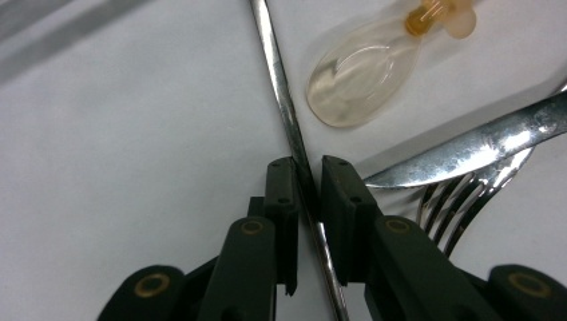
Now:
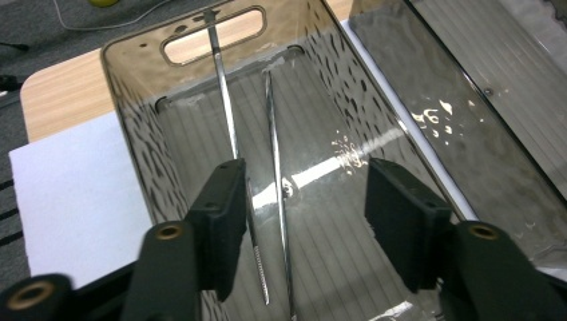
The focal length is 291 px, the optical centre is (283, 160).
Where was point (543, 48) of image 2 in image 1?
out of view
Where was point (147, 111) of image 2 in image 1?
out of view
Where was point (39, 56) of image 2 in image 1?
out of view
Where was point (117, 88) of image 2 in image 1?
out of view
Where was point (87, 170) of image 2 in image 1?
out of view
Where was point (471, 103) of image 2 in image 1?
out of view
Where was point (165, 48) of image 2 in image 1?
out of view
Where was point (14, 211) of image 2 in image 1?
out of view
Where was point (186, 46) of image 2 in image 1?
out of view
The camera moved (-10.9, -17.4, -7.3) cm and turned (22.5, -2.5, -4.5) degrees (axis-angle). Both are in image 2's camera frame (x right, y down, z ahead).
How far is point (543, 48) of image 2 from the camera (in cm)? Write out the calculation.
Same point in image 1: out of view, so can't triangulate
Depth by eye ≈ 26.9 cm
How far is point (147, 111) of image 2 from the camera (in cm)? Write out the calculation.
Same point in image 1: out of view, so can't triangulate
Depth by eye ≈ 23.8 cm
